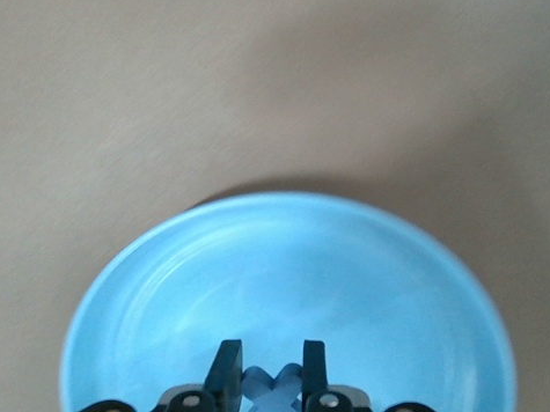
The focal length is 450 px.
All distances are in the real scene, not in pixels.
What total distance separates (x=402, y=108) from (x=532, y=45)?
57 millimetres

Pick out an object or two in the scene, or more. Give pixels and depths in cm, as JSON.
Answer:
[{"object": "sky-blue plate", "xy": [411, 291], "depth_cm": 19.9}]

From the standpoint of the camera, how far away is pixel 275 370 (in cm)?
21.7

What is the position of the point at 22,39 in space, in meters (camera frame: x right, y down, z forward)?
(-0.106, -0.070, 0.194)

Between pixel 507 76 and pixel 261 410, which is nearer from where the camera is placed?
pixel 261 410

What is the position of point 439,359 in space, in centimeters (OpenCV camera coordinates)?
(7.8, 7.3, 20.6)

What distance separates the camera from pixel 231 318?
8.35 inches

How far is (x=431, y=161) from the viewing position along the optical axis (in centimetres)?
19.1

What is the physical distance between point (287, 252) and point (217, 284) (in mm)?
36

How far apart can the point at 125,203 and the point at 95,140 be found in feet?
0.099

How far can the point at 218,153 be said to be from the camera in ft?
0.651

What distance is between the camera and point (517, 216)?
0.194 m

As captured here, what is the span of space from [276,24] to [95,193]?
4.30 inches

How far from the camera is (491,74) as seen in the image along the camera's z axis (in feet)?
0.593

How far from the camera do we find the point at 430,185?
0.636 feet

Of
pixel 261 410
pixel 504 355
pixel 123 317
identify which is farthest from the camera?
pixel 123 317

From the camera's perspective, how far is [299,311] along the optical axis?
0.684ft

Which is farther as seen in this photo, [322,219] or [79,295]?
[79,295]
